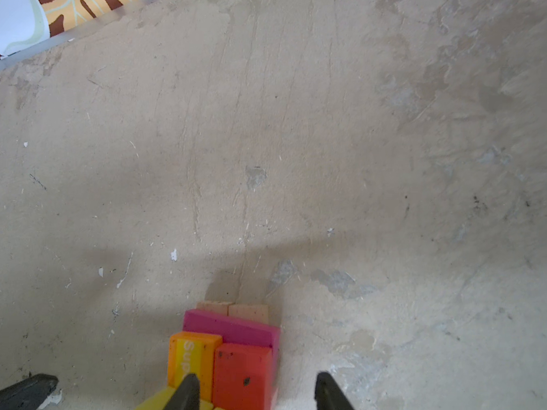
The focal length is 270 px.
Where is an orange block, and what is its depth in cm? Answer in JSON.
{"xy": [192, 347], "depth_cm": 15.4}
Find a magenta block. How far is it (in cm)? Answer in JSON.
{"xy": [243, 332], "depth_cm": 16.1}
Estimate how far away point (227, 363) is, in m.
0.147
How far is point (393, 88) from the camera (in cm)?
18.6
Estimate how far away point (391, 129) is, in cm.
18.2
